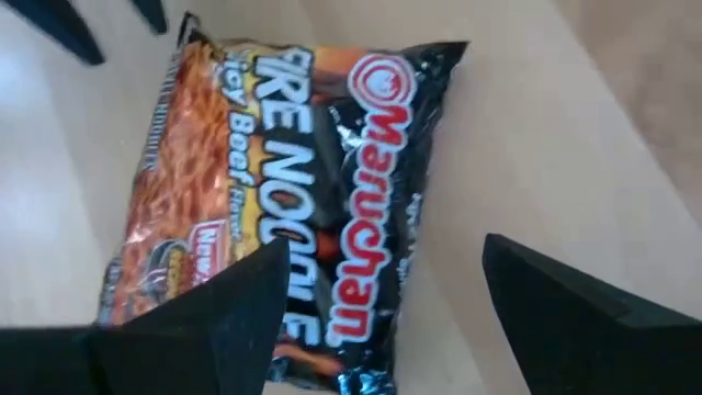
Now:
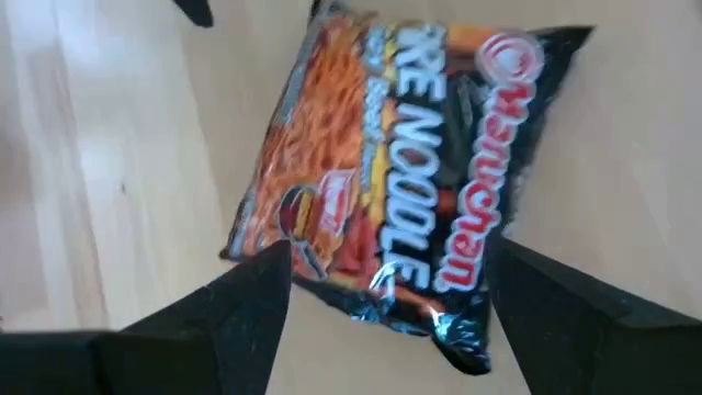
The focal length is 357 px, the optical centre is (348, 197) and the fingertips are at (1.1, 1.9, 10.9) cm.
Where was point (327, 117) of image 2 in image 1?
[190, 162]
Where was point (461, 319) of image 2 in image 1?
[361, 373]
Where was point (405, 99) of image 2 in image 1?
[271, 135]
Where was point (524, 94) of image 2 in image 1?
[401, 119]
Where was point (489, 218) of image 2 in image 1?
[377, 258]
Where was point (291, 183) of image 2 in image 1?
[158, 240]
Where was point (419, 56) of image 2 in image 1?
[281, 87]
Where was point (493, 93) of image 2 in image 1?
[366, 120]
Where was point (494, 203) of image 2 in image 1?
[380, 240]
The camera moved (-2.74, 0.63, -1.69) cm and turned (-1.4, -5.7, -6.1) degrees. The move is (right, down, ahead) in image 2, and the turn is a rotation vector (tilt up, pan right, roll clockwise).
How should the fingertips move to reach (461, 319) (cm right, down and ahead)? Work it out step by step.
Same point in image 1: (361, 373)
Lens distortion: small
Corrected for the turn = (361, 373) rotated by (1.4, 5.7, 6.1) degrees = (378, 366)
Shift in x = 378 − 461 = -83 px
Pixels from centre = 378 − 348 = 30 px
Depth = (focal length × move right − pixels from centre × move ahead) ÷ shift = (357 × (-2.74) − 30 × (-1.69)) ÷ (-83) = (-978.18 − (-50.7)) ÷ (-83) = -927.48 ÷ (-83) = 11.2 cm
Right of the camera = (x − centre x) × depth ÷ focal length = (461 − 348) × 11.2 ÷ 357 = 3.5 cm
Down from the camera = (y − centre y) × depth ÷ focal length = (319 − 197) × 11.2 ÷ 357 = 3.8 cm
From the fingertips = (right, down, depth) − fingertips = (3.5, 3.8, 11.2) − (1.1, 1.9, 10.9) = (2.4, 1.9, 0.3) cm
Between the fingers? no
